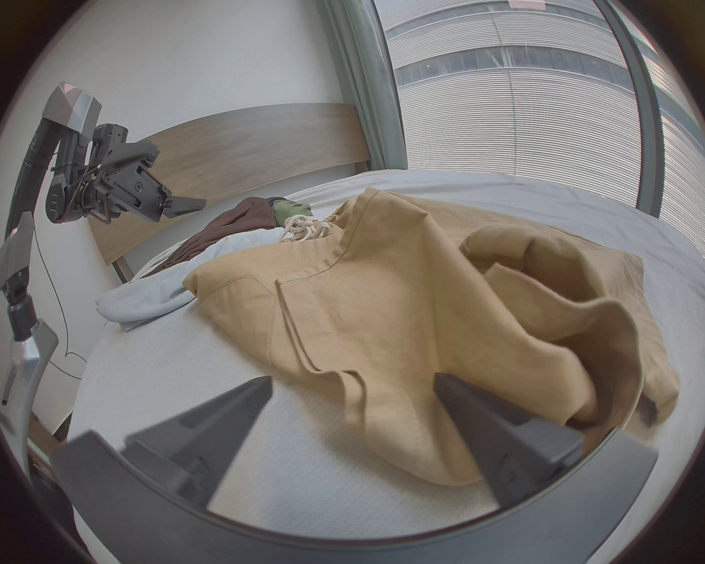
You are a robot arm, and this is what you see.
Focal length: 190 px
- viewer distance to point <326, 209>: 0.433 metres.
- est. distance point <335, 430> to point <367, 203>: 0.150 metres.
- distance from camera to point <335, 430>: 0.076 metres.
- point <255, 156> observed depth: 0.712 metres.
